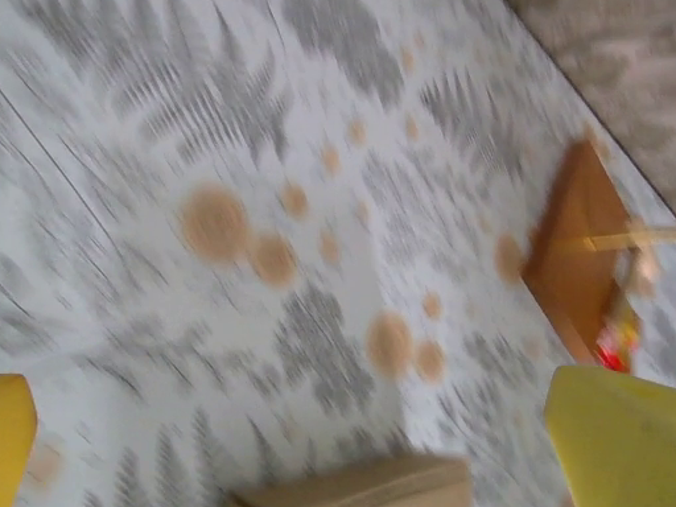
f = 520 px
- wrist-cam TCP alignment to the box at pixel 415,487: right 7 cm, down 18 cm
- the box at pixel 415,487 forward separation from the fingertips along the gripper's pointing direction: 11 cm
